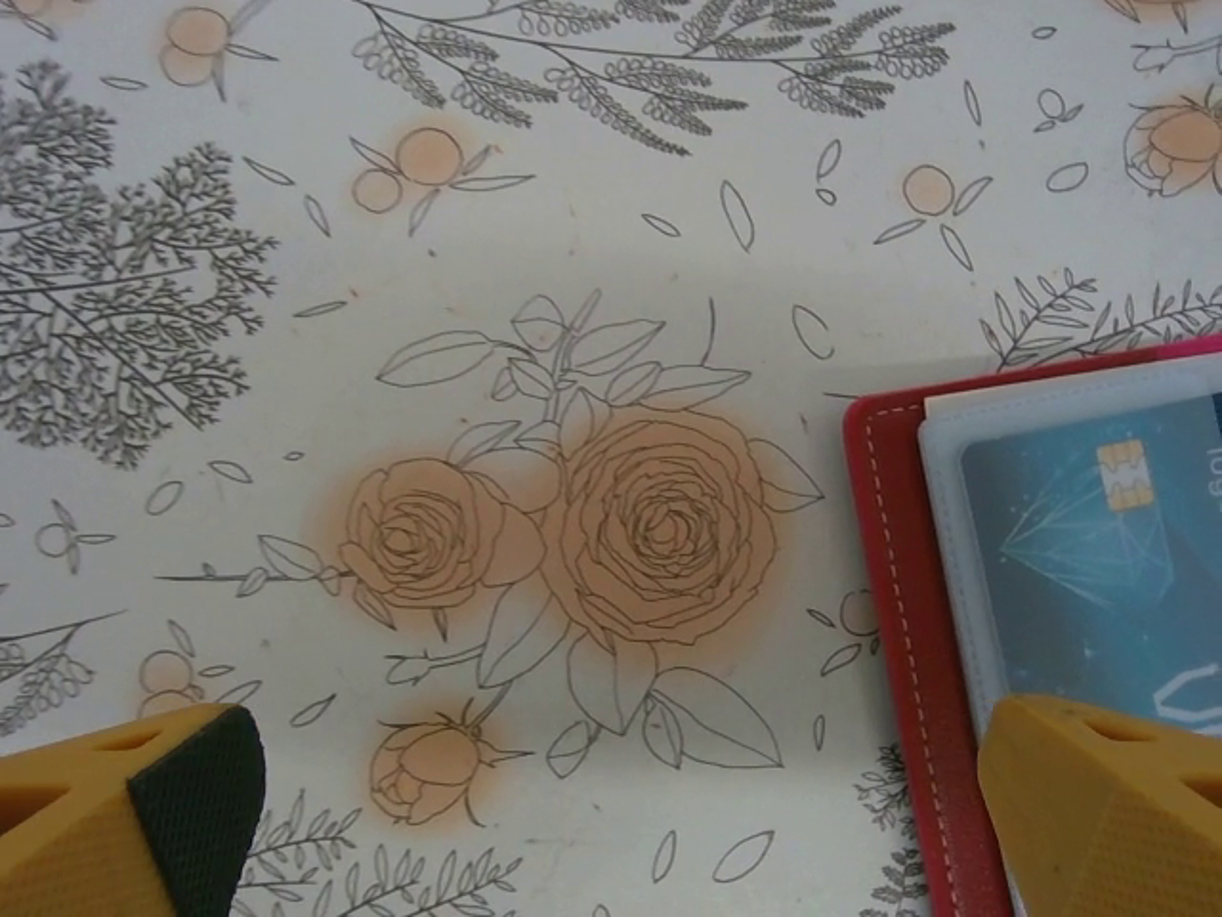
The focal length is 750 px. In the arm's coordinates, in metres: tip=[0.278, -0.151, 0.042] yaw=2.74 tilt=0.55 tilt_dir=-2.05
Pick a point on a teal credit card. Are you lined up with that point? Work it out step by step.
Teal credit card: pixel (1096, 514)
Spot straight below the gripper: (609, 683)
Gap right in the picture ≈ 0.081 m
Gap up in the picture ≈ 0.028 m
Picture right, in the arm's axes = (cos(yaw), sin(yaw)) = (cos(2.74), sin(2.74)) = (-0.920, 0.391)
Picture up, in the arm's axes = (-sin(yaw), cos(yaw)) = (-0.391, -0.920)
Move = gap right * picture right + gap up * picture up = 0.081 * (-0.920, 0.391) + 0.028 * (-0.391, -0.920) = (-0.085, 0.006) m
Target = tip + move = (0.278, -0.151) + (-0.085, 0.006) = (0.193, -0.145) m
Length of the move = sqrt((-0.085)^2 + 0.006^2) = 0.085 m
Lined up (within 0.02 m)? 0.085 >= 0.02, so no
